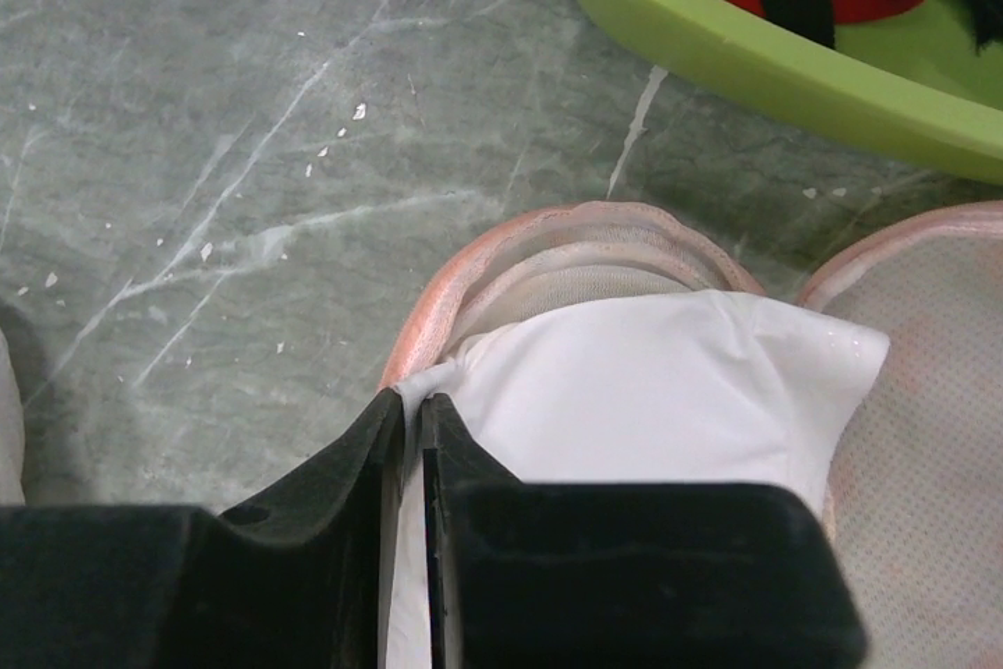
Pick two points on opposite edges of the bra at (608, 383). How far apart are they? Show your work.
Real size ~ 11.6 cm
Edges: (443, 364), (853, 413)
Size in the image = sqrt((853 - 443)**2 + (413 - 364)**2) = 413 px
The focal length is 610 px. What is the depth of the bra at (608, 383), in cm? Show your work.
Distance from the camera = focal length * real size / size in the image = 610 * 11.6 / 413 = 17.1 cm
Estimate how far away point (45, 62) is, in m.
0.246
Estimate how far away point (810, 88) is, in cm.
15.4
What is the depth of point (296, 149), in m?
0.239
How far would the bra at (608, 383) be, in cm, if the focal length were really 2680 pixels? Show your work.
Distance from the camera = focal length * real size / size in the image = 2680 * 11.6 / 413 = 75.3 cm
